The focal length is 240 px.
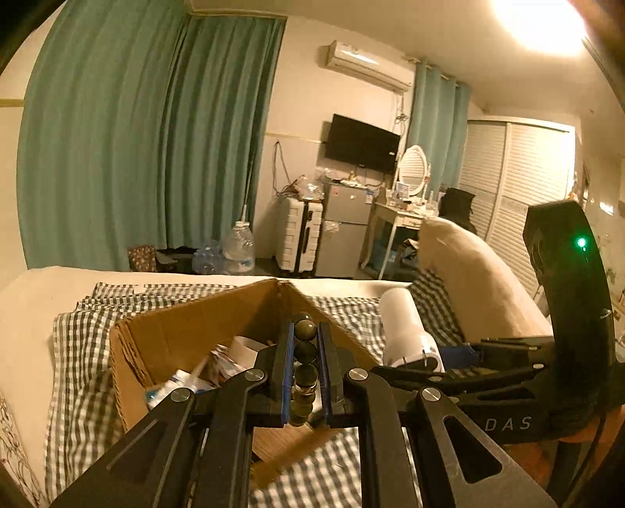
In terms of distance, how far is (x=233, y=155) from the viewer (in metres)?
1.843

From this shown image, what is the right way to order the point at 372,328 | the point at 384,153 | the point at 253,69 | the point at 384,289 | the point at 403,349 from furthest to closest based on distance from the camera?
the point at 384,153 > the point at 253,69 > the point at 384,289 > the point at 372,328 > the point at 403,349

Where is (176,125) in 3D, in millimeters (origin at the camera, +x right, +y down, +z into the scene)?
(-1073, -1203, 1568)

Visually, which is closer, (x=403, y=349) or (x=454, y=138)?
(x=403, y=349)

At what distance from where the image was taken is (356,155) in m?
1.985

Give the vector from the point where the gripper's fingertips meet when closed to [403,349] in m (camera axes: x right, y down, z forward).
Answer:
(0.068, 0.021, 0.016)

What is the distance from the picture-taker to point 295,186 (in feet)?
6.008

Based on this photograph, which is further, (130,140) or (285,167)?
(285,167)

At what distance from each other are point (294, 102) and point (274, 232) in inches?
47.85

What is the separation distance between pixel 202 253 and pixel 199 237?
516 millimetres

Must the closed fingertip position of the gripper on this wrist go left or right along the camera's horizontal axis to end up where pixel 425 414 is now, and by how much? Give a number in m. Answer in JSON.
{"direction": "right", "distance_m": 0.037}

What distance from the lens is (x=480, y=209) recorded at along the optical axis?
2.007 m

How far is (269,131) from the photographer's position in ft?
5.942

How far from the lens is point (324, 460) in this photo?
25.4cm

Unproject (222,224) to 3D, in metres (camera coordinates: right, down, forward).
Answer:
(-0.728, -0.388, 2.052)

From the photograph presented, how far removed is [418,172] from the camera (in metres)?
2.126

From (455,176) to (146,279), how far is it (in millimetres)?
2959

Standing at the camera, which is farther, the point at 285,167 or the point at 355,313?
the point at 285,167

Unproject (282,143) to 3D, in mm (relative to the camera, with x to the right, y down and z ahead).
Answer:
(-184, -1067, 1870)

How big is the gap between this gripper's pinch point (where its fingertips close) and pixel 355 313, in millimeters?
451

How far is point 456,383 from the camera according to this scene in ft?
0.291

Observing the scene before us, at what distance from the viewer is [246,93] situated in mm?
1643

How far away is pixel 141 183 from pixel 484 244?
203.7 centimetres

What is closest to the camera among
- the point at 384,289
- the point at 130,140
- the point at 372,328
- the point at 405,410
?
the point at 405,410

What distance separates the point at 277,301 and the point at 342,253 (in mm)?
1645

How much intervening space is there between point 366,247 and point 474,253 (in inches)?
72.17

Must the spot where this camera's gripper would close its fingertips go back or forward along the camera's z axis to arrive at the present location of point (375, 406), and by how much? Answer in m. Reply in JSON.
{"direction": "back", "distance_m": 0.069}
